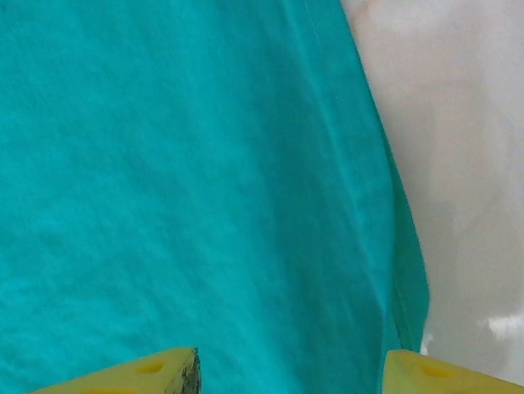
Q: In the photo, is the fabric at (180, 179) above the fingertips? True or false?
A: true
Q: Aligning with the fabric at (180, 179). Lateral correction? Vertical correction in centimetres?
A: left 4 cm; up 2 cm
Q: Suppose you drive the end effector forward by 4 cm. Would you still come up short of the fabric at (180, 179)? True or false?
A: true
